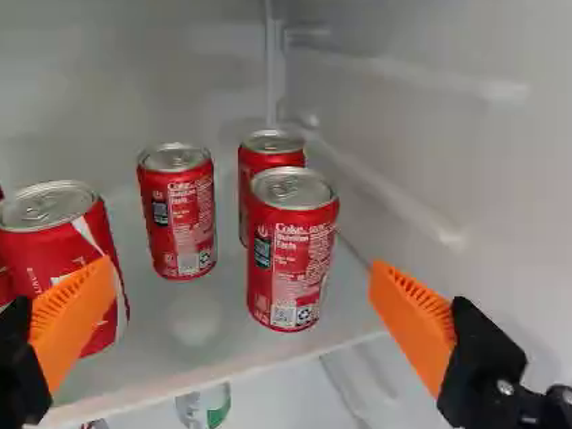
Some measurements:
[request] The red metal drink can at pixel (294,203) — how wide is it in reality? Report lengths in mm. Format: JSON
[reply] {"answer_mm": 51}
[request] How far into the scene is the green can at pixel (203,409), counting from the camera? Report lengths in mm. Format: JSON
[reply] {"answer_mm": 307}
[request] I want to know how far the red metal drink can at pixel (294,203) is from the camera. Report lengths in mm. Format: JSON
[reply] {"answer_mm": 185}
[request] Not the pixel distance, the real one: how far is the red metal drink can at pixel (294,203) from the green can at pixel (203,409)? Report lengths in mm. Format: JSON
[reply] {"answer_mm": 245}
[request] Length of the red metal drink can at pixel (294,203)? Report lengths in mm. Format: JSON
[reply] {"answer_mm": 112}
